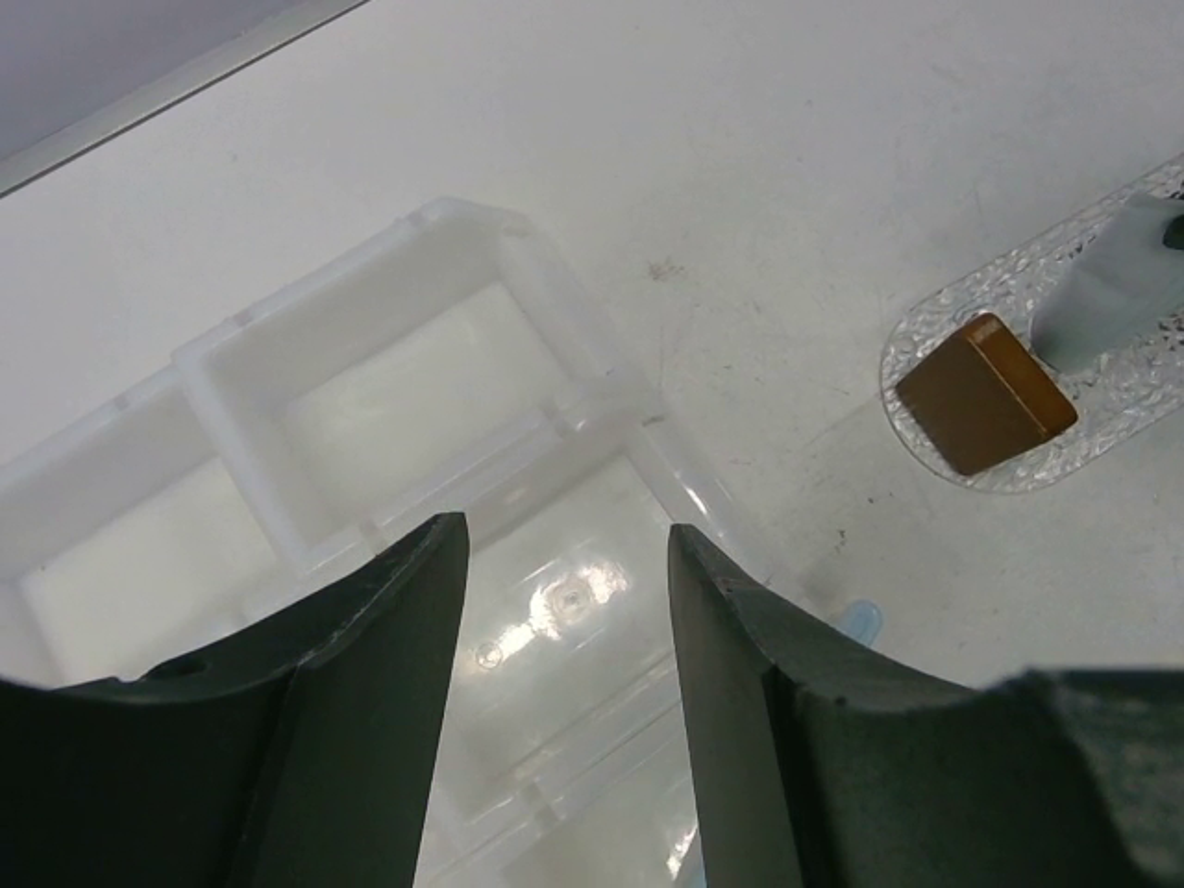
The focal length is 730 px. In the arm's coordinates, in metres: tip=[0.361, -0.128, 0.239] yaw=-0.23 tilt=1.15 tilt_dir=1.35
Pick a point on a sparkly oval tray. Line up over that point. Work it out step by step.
Sparkly oval tray: at (1133, 387)
Where the gripper would land: (593, 604)
Offset right in the image ≈ 0.286 m
Offset up in the image ≈ 0.116 m
Image right, in the arm's axes = (cos(yaw), sin(yaw)) = (cos(-0.23), sin(-0.23)) = (0.974, -0.228)
Image up, in the arm's axes = (-sin(yaw), cos(yaw)) = (0.228, 0.974)
Move = offset right × image right + offset up × image up = 0.286 × (0.974, -0.228) + 0.116 × (0.228, 0.974) = (0.305, 0.048) m
New position = tip + move = (0.361, -0.128) + (0.305, 0.048) = (0.666, -0.080) m
Distance to move = √(0.305² + 0.048²) = 0.309 m
Lined up before the move (within 0.02 m)? 0.309 ≥ 0.02, so no
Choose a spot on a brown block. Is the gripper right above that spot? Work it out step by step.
Brown block: at (981, 396)
Where the gripper would land: (593, 604)
Offset right in the image ≈ 0.175 m
Offset up in the image ≈ 0.089 m
Image right, in the arm's axes = (cos(yaw), sin(yaw)) = (cos(-0.23), sin(-0.23)) = (0.974, -0.228)
Image up, in the arm's axes = (-sin(yaw), cos(yaw)) = (0.228, 0.974)
Move = offset right × image right + offset up × image up = 0.175 × (0.974, -0.228) + 0.089 × (0.228, 0.974) = (0.191, 0.047) m
New position = tip + move = (0.361, -0.128) + (0.191, 0.047) = (0.552, -0.081) m
Distance to move = √(0.191² + 0.047²) = 0.197 m
Lined up (within 0.02 m)? 0.197 ≥ 0.02, so no
